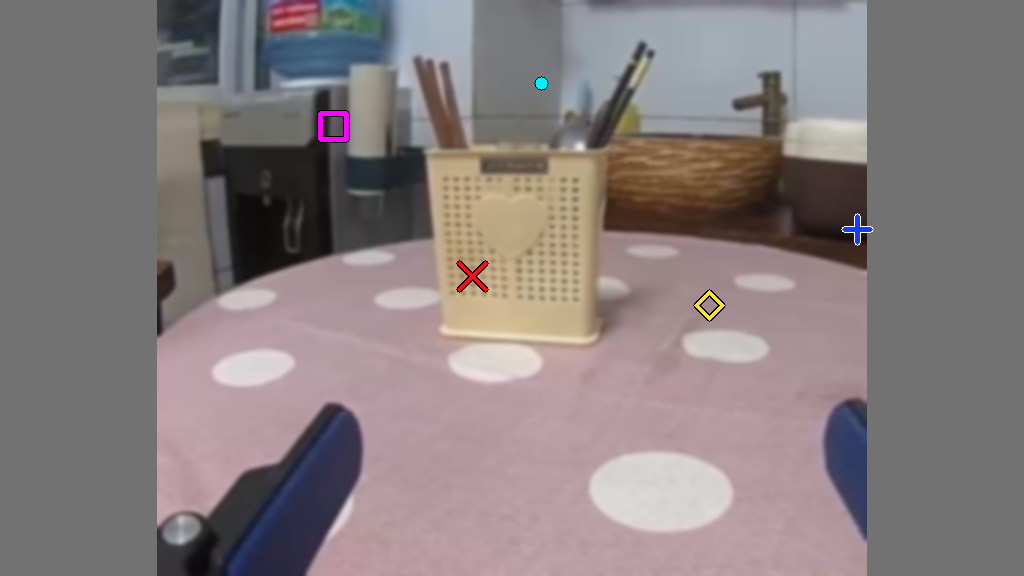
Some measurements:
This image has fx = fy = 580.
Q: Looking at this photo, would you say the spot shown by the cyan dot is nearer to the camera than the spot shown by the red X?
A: nope
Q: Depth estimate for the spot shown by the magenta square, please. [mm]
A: 990 mm
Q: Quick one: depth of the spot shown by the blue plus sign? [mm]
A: 755 mm
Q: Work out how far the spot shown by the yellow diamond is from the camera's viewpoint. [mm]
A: 535 mm
